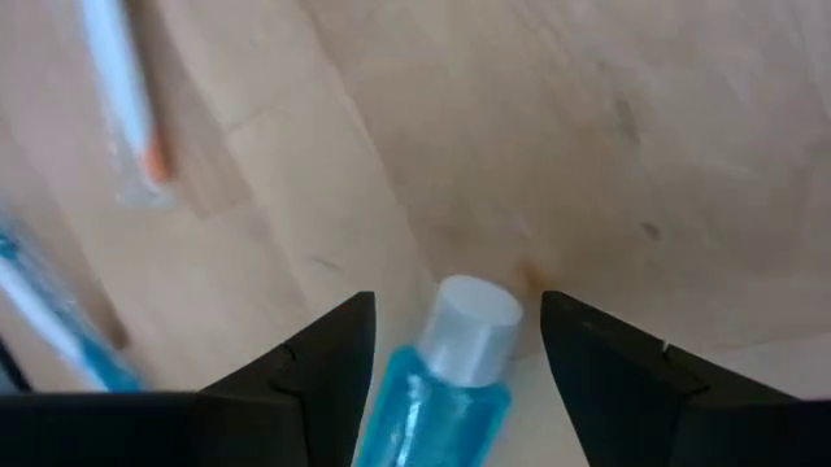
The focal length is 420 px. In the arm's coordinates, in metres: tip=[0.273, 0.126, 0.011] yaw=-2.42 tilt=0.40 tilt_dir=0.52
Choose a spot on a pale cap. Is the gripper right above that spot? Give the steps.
Pale cap: at (448, 378)
Going straight down, the gripper lands at: (460, 303)
Offset right in the image ≈ -0.001 m
Offset up in the image ≈ -0.021 m
Image right, in the arm's axes = (cos(yaw), sin(yaw)) = (cos(-2.42), sin(-2.42)) = (-0.751, -0.661)
Image up, in the arm's axes = (-sin(yaw), cos(yaw)) = (0.661, -0.751)
Move = offset right × image right + offset up × image up = -0.001 × (-0.751, -0.661) + (-0.021) × (0.661, -0.751) = (-0.013, 0.016) m
Goal = tip + move = (0.273, 0.126) + (-0.013, 0.016) = (0.260, 0.142) m
Length of the move = √((-0.013)² + 0.016²) = 0.021 m
Lined up (within 0.02 m)? 0.021 ≥ 0.02, so no
